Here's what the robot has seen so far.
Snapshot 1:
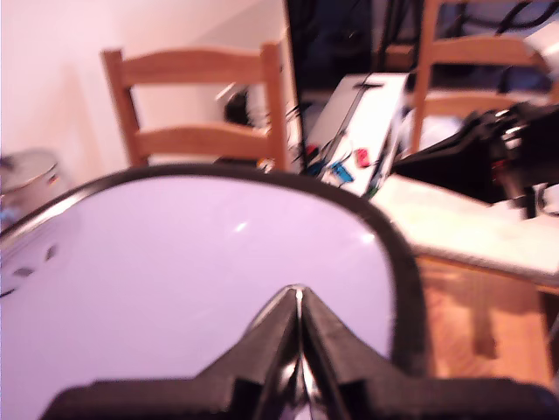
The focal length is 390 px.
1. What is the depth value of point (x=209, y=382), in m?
0.058 metres
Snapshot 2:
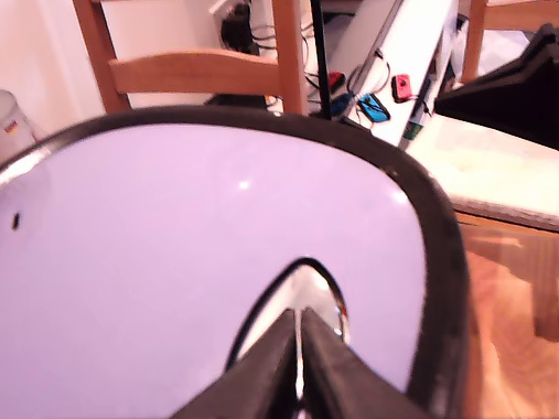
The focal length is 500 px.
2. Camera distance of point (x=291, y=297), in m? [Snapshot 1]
0.121 metres
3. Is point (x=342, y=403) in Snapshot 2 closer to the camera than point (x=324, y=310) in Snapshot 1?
Yes
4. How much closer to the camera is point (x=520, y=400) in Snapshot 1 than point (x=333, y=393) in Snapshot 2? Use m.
0.035 metres
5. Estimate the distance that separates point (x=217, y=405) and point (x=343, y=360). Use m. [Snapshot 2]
0.028 metres
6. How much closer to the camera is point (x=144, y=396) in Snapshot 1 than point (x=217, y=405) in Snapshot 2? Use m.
0.029 metres
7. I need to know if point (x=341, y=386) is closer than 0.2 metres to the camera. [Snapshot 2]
Yes
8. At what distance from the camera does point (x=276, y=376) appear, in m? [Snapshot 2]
0.095 metres
